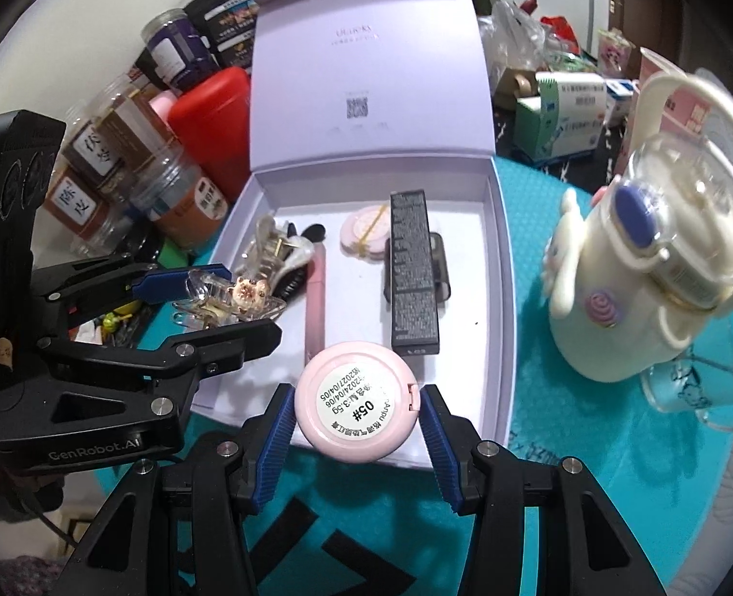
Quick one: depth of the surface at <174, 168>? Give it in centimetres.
The camera is 23.0 cm from the surface at <174, 168>.
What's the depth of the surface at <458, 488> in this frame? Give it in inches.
About 2.5 in from the camera.
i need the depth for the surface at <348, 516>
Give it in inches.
The surface at <348, 516> sits about 6.5 in away.
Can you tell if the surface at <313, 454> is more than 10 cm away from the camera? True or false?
True
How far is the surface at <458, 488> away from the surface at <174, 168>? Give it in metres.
The distance is about 0.326 m.
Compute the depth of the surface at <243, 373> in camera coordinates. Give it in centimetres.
The surface at <243, 373> sits about 22.7 cm away.
